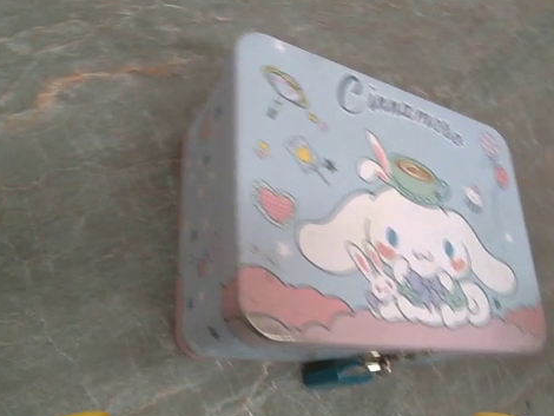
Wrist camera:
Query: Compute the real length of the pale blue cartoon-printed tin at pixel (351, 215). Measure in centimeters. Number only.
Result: 18.2
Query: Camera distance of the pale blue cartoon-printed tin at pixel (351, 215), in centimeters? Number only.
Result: 18.7
